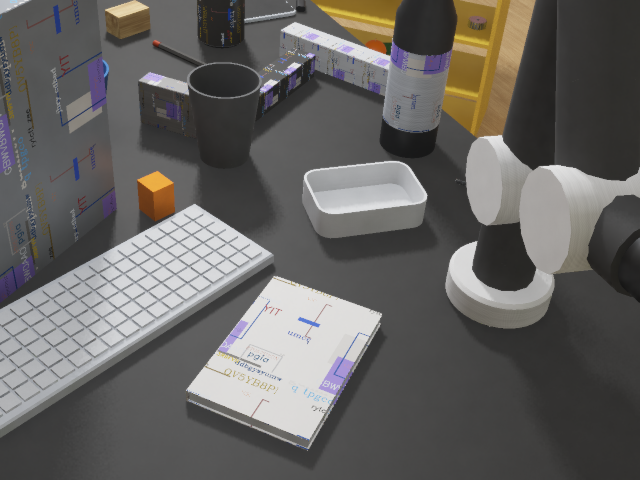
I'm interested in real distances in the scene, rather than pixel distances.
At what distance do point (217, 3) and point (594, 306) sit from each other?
0.724 meters

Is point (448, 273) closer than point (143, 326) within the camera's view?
No

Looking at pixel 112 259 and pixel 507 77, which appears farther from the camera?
pixel 507 77

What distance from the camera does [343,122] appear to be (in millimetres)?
1221

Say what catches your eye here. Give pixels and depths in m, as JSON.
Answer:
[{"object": "tray", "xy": [363, 194], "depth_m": 1.085}]

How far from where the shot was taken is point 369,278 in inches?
38.06

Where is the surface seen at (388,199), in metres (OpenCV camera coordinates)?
(0.085, -0.050, 1.080)

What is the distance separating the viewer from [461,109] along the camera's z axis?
2.782 m

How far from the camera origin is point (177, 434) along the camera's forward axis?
78.3 cm

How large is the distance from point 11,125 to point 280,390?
13.94 inches

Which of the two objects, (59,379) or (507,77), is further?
(507,77)

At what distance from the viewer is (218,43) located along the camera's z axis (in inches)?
53.56

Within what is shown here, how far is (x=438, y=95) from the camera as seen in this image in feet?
3.656

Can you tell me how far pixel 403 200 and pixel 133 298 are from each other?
14.40 inches

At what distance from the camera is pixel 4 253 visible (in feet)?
2.870

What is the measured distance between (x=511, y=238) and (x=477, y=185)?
0.207 feet

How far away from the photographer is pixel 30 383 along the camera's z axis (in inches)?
31.30

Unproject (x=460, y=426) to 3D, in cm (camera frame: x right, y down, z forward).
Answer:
(13.1, 17.3, 81.2)
